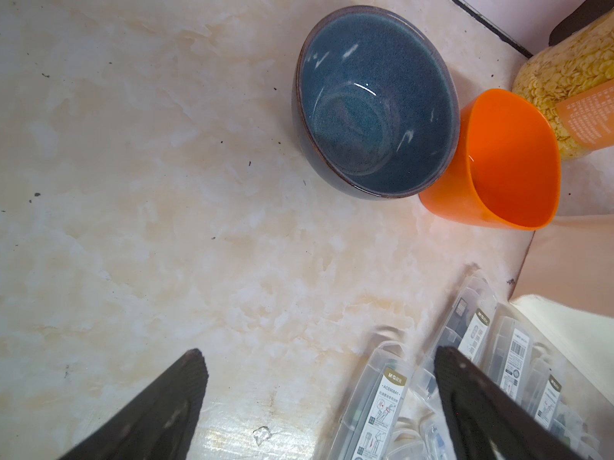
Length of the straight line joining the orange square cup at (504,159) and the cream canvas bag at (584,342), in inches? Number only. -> 8.7
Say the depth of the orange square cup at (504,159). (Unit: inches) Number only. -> 10.3
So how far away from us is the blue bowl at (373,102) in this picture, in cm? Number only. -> 24.5
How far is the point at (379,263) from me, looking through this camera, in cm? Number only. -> 24.8
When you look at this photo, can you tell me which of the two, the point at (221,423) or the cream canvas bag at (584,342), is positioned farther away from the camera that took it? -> cream canvas bag at (584,342)
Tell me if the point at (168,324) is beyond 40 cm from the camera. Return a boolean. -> false
